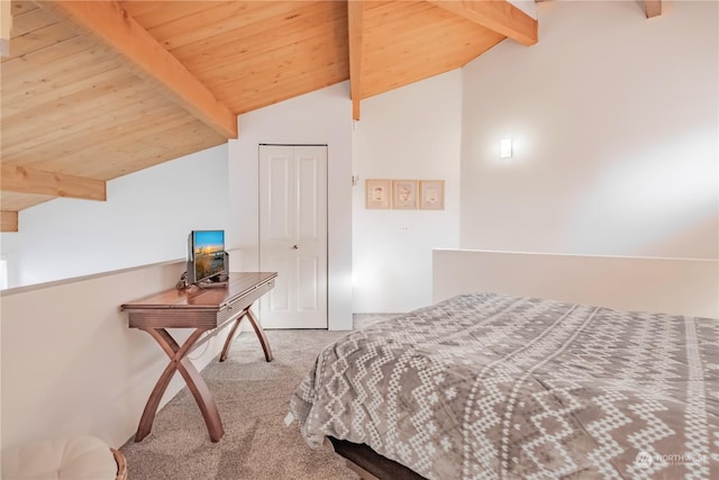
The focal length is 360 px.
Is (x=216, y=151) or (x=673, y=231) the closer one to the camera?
(x=673, y=231)

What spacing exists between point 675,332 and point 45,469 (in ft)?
7.85

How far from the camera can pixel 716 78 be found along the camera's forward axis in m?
2.85

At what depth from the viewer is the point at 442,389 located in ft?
3.76

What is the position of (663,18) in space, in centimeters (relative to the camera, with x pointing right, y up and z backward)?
(260, 189, -304)

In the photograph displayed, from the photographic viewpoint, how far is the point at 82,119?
2.89 metres

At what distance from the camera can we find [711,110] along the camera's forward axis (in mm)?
2877

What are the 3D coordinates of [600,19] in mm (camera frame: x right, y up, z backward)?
(2265, 2070, -3342)

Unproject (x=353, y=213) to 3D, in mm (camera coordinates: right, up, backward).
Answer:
(-79, 344, -4539)

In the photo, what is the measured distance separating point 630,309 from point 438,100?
3.07 m

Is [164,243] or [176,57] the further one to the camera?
[164,243]

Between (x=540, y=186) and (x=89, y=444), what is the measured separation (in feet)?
13.3

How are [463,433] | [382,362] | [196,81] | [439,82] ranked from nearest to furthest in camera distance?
1. [463,433]
2. [382,362]
3. [196,81]
4. [439,82]

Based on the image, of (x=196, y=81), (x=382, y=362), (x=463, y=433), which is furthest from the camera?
(x=196, y=81)

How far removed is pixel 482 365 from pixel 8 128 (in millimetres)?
3641

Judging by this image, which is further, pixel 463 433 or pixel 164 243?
pixel 164 243

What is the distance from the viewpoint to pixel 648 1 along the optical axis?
301cm

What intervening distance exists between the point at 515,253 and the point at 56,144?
420cm

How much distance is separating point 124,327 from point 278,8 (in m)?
2.25

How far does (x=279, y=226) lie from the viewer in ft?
12.8

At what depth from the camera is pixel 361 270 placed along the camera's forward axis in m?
4.59

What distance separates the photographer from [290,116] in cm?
385

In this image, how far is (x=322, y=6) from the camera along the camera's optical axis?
2.62m
